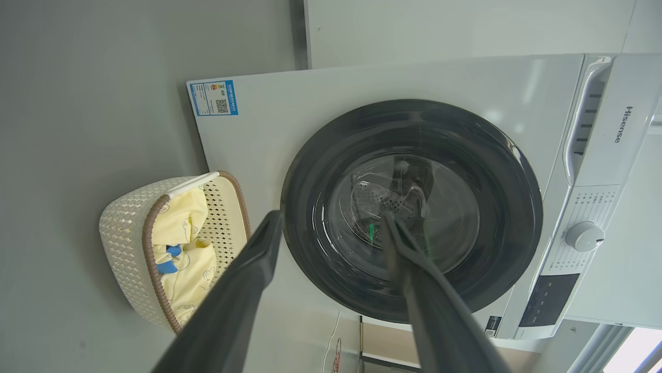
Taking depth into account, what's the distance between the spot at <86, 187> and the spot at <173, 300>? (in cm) 24.4 cm
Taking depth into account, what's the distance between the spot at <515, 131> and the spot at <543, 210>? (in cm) 15.5 cm
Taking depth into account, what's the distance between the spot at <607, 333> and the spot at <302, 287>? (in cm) 334.4 cm
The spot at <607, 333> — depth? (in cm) 222.6 cm
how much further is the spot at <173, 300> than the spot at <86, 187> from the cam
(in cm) 6.4 cm
